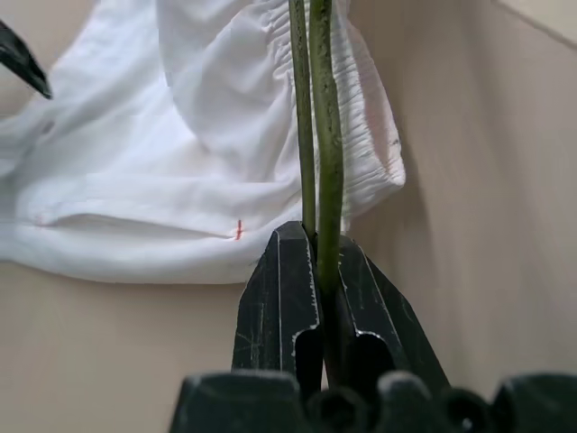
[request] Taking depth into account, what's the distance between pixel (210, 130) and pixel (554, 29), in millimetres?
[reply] 184 millimetres
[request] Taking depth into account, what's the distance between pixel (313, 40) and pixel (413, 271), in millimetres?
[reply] 110 millimetres
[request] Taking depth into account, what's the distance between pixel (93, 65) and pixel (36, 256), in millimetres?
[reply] 169 millimetres
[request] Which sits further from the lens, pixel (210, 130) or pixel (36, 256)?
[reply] Pixel (36, 256)
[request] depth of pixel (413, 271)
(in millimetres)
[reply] 149 millimetres
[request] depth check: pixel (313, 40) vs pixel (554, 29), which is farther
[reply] Pixel (554, 29)
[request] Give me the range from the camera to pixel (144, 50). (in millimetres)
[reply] 274 millimetres
